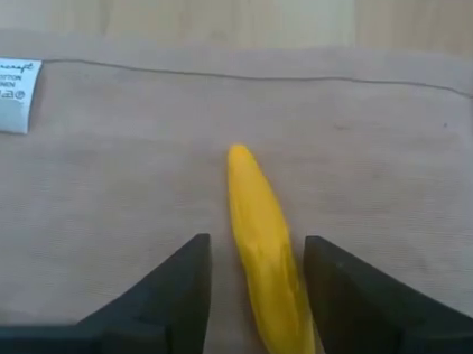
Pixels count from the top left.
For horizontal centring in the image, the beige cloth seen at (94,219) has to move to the right.
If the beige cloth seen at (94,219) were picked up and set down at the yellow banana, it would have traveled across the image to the right.
